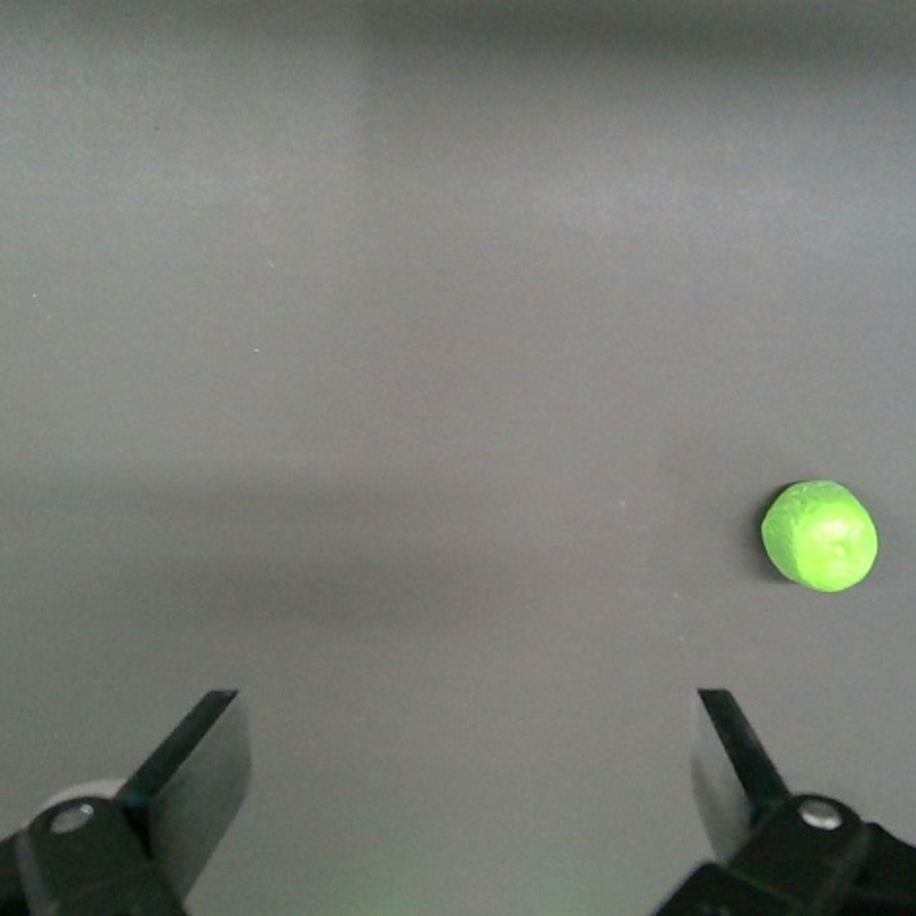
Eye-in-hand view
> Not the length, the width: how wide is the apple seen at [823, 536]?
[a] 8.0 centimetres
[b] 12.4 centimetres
[a] 8.0 centimetres
